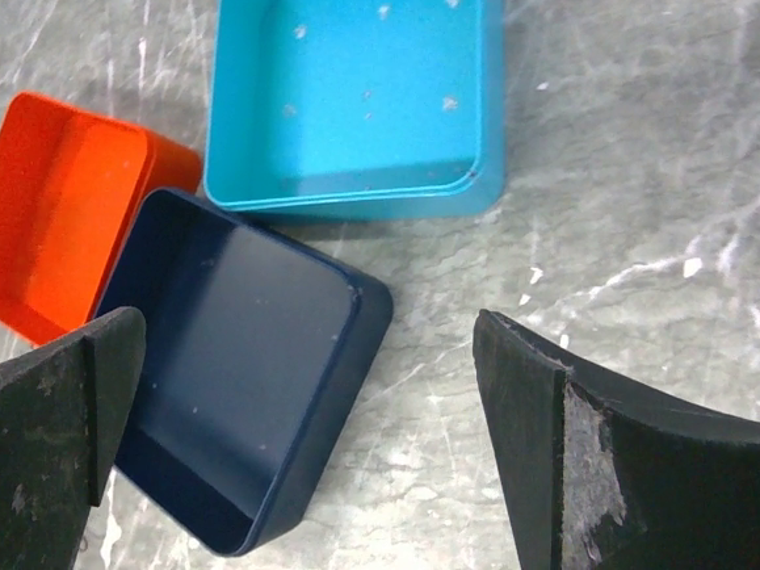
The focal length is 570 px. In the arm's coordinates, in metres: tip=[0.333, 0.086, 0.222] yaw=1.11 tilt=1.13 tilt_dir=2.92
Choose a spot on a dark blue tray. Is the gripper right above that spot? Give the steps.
Dark blue tray: at (267, 317)
Going straight down, the gripper lands at: (481, 350)
Offset right in the picture ~ -0.149 m
Offset up in the picture ~ 0.025 m
Picture right, in the arm's axes = (cos(yaw), sin(yaw)) = (cos(1.11), sin(1.11)) = (0.445, 0.896)
Picture up, in the arm's axes = (-sin(yaw), cos(yaw)) = (-0.896, 0.445)
Move = offset right * picture right + offset up * picture up = -0.149 * (0.445, 0.896) + 0.025 * (-0.896, 0.445) = (-0.089, -0.122) m
New position = tip + move = (0.333, 0.086) + (-0.089, -0.122) = (0.244, -0.036) m
Distance to move = sqrt((-0.089)**2 + (-0.122)**2) = 0.151 m
Lined up (within 0.02 m)? 0.151 >= 0.02, so no
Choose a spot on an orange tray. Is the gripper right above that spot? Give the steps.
Orange tray: at (76, 163)
Going straight down, the gripper lands at: (481, 350)
Offset right in the picture ~ -0.359 m
Offset up in the picture ~ 0.174 m
Picture right, in the arm's axes = (cos(yaw), sin(yaw)) = (cos(1.11), sin(1.11)) = (0.445, 0.896)
Picture up, in the arm's axes = (-sin(yaw), cos(yaw)) = (-0.896, 0.445)
Move = offset right * picture right + offset up * picture up = -0.359 * (0.445, 0.896) + 0.174 * (-0.896, 0.445) = (-0.316, -0.244) m
New position = tip + move = (0.333, 0.086) + (-0.316, -0.244) = (0.017, -0.158) m
Distance to move = sqrt((-0.316)**2 + (-0.244)**2) = 0.399 m
Lined up (within 0.02 m)? 0.399 >= 0.02, so no
